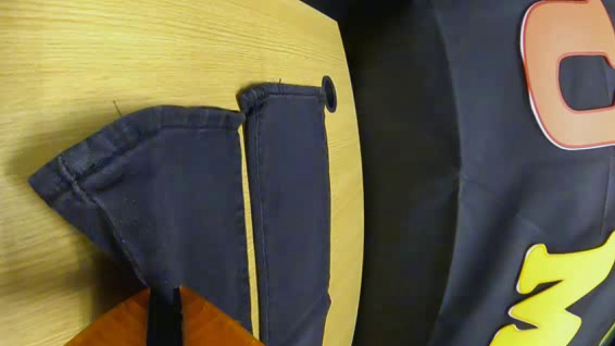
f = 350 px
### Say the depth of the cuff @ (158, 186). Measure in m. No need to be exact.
It's 0.18 m away.

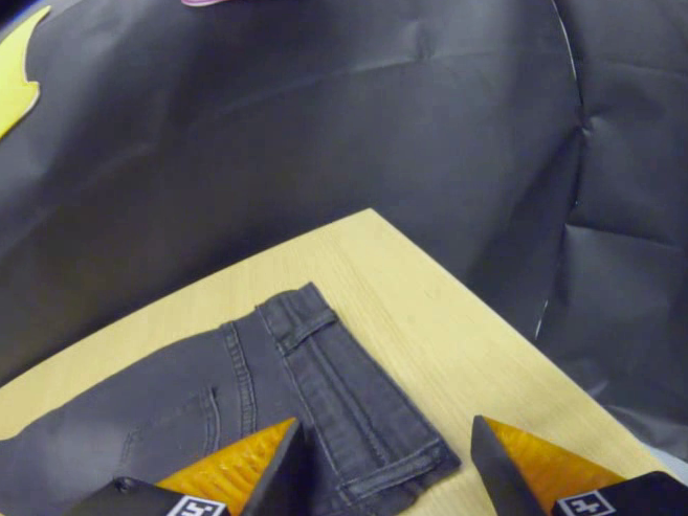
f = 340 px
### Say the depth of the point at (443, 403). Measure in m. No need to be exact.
It's 0.15 m away.

